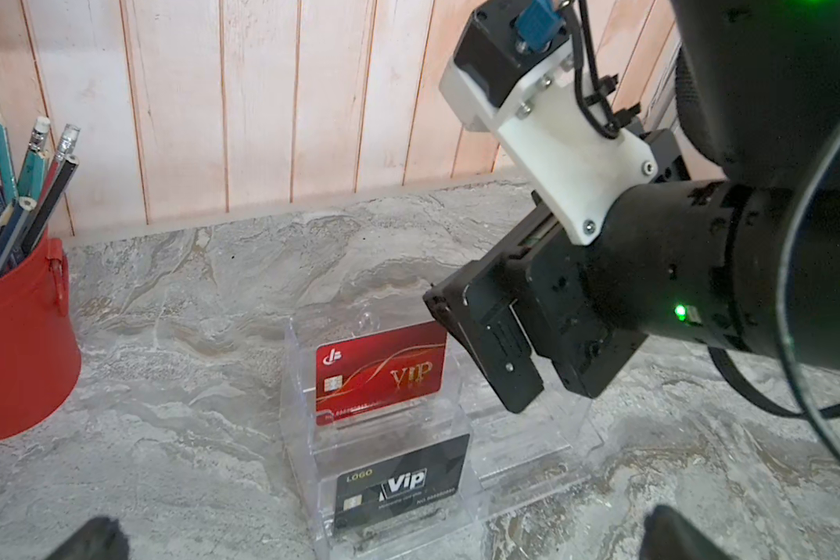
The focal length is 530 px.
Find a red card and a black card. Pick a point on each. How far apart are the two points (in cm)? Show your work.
Red card: pixel (381, 368), depth ≈ 31.0 cm
Black card: pixel (412, 479), depth ≈ 31.0 cm
Difference across the image ≈ 6.4 cm
Depth difference = 31.0 − 31.0 = 0.0 cm
Total distance = √(difference across the image² + depth difference²) = √(6.4² + 0.0²) = 6.4 cm
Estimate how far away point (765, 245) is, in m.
0.140
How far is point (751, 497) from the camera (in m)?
0.375
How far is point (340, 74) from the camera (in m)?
0.514
